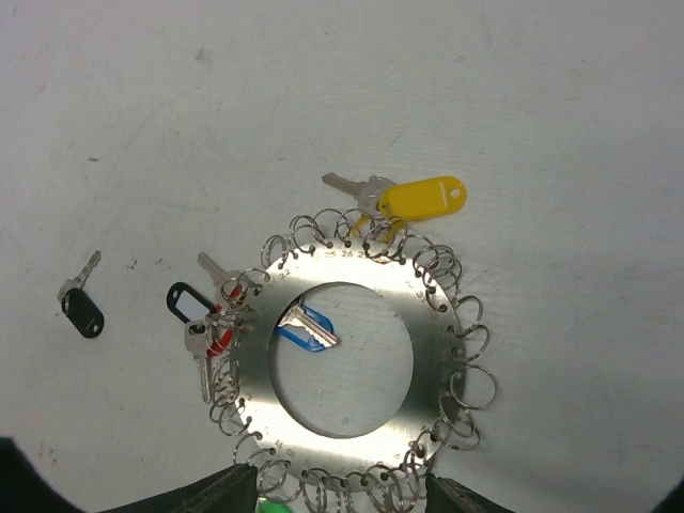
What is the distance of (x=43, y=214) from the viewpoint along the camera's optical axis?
346 millimetres

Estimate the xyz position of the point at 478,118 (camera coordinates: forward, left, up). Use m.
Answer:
(0.227, -0.075, 0.074)

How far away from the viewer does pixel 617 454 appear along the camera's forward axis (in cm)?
18.1

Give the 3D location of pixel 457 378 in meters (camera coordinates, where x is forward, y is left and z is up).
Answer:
(0.207, -0.058, -0.061)

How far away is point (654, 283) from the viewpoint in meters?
0.186

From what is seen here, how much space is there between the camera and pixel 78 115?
348 millimetres

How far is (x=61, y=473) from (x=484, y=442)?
290mm

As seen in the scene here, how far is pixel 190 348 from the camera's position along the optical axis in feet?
0.879

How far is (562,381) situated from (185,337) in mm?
217

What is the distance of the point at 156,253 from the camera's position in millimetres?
293

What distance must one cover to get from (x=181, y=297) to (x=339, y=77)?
17.5 cm

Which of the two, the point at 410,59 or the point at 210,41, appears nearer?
the point at 410,59

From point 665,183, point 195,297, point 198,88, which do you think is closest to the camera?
point 665,183

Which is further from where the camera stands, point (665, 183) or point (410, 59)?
point (410, 59)

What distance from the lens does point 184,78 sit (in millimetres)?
311

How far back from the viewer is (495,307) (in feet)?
0.685

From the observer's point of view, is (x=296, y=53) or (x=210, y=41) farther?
(x=210, y=41)

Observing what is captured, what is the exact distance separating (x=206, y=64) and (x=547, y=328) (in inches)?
11.11

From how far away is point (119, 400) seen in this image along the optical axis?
0.286 meters

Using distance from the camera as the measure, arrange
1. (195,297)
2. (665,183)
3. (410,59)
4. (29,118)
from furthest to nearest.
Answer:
(29,118), (195,297), (410,59), (665,183)

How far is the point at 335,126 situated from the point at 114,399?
0.236m

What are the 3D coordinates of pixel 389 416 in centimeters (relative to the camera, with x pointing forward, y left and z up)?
(21.9, -2.6, -8.4)

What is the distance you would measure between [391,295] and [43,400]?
27.9 centimetres
